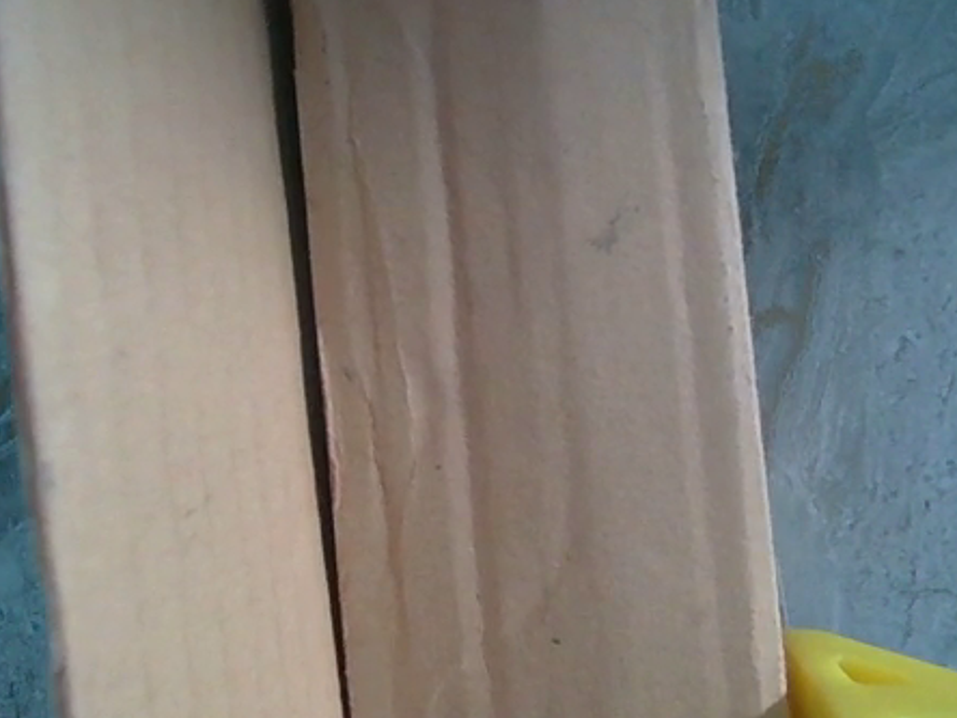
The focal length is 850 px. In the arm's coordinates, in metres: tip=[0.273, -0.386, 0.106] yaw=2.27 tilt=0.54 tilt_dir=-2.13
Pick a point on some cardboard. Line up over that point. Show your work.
Cardboard: at (552, 525)
Going straight down, the gripper lands at: (567, 681)
Offset right in the image ≈ 0.003 m
Offset up in the image ≈ 0.020 m
Image right, in the arm's axes = (cos(yaw), sin(yaw)) = (cos(2.27), sin(2.27)) = (-0.644, 0.765)
Image up, in the arm's axes = (-sin(yaw), cos(yaw)) = (-0.765, -0.644)
Move = offset right * image right + offset up * image up = 0.003 * (-0.644, 0.765) + 0.020 * (-0.765, -0.644) = (-0.017, -0.011) m
Goal = tip + move = (0.273, -0.386) + (-0.017, -0.011) = (0.256, -0.397) m
Distance to move = sqrt((-0.017)^2 + (-0.011)^2) = 0.02025 m
Lined up before the move (within 0.02 m)? 0.02025 >= 0.02, so no
